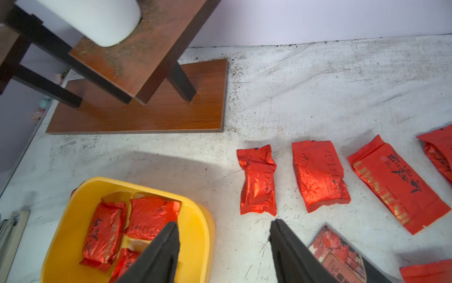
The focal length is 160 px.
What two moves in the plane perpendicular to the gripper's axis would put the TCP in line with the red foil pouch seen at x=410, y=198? Right 23.3 centimetres and down 6.4 centimetres.
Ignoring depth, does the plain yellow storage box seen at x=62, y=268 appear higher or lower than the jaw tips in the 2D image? Lower.
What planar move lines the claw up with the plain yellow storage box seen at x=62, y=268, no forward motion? Left 24.8 centimetres and down 18.7 centimetres.
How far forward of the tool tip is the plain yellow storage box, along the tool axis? ~6.9 centimetres.
